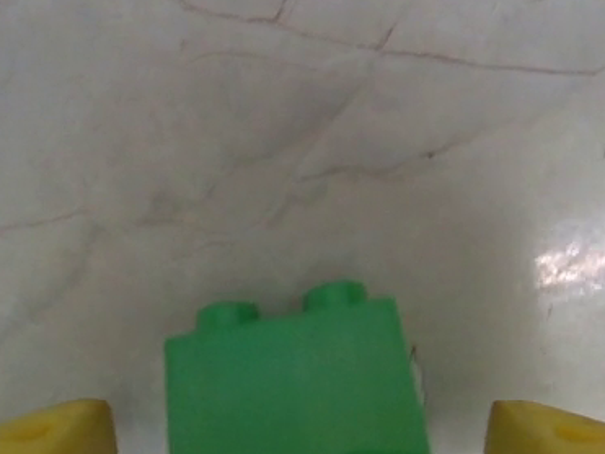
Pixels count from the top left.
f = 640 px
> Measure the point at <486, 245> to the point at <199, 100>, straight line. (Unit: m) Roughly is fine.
roughly 0.05m
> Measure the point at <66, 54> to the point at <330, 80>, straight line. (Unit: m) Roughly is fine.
roughly 0.04m
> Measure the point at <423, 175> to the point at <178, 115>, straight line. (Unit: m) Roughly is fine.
roughly 0.04m
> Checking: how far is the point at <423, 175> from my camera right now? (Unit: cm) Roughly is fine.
roughly 9cm
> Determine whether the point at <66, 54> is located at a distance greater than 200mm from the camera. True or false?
false
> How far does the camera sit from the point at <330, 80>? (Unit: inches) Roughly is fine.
roughly 3in
